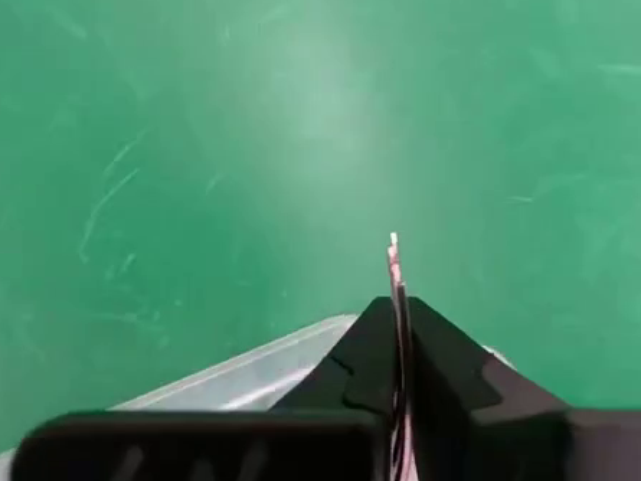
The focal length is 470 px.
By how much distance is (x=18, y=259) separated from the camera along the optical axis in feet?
0.566

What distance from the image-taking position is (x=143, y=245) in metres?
0.181

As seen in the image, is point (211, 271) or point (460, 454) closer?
point (460, 454)

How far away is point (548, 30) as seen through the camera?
0.699 ft

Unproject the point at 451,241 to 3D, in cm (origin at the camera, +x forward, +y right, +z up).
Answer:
(20.7, 5.9, 0.0)

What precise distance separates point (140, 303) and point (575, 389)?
207 millimetres

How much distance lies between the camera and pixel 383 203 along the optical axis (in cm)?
20.0

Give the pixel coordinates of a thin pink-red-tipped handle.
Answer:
[391,248]

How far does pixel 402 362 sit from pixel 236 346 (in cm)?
11.6

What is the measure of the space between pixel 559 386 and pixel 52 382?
222mm

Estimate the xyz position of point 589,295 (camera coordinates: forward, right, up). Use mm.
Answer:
(225, 135, -28)

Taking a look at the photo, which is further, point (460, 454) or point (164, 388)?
point (164, 388)

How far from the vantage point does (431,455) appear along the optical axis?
7.4 centimetres

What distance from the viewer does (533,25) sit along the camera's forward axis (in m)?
0.211

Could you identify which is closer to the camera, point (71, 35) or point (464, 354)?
point (464, 354)

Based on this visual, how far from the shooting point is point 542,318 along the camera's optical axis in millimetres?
219

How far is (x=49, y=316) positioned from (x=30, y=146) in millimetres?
61

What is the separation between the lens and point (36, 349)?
175 millimetres
